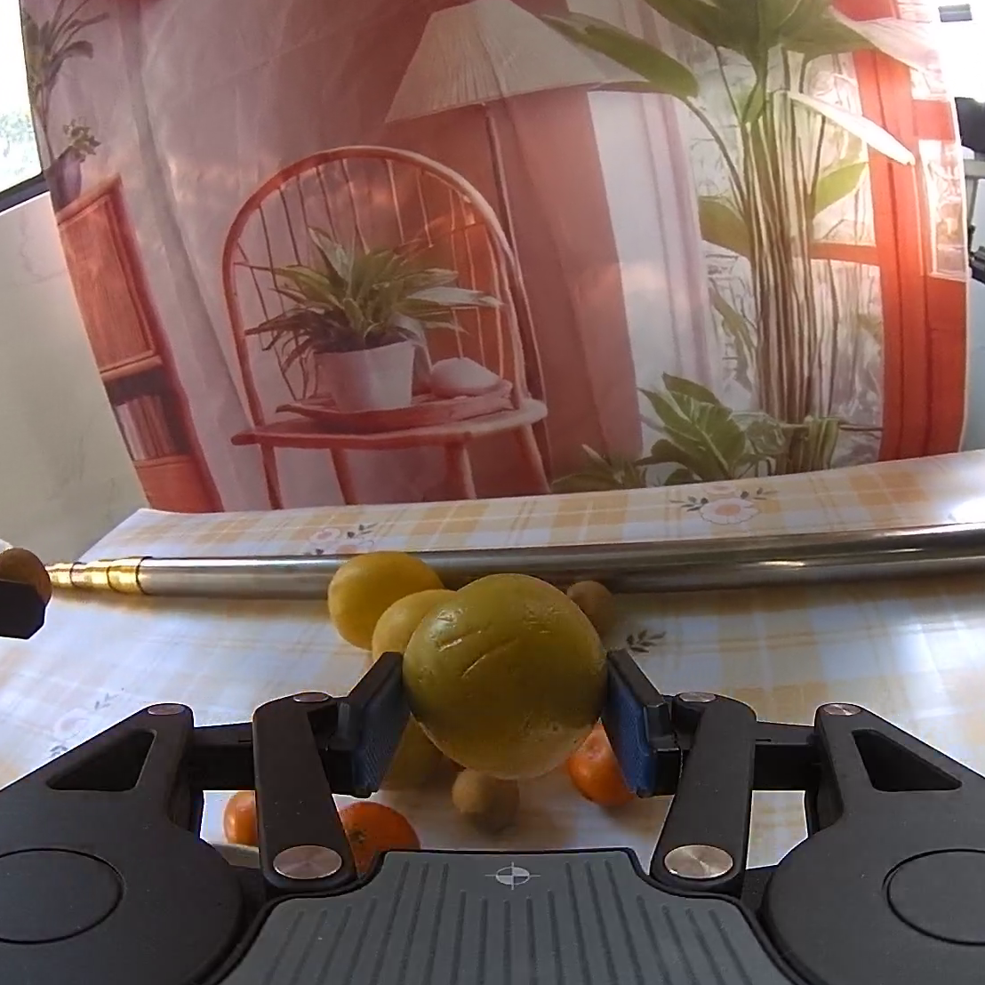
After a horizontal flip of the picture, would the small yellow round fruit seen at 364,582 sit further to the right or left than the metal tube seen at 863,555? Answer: right
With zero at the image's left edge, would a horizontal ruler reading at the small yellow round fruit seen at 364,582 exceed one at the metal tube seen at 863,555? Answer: no
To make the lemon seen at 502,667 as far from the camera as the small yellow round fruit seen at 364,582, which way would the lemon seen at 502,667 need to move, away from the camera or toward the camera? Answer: away from the camera
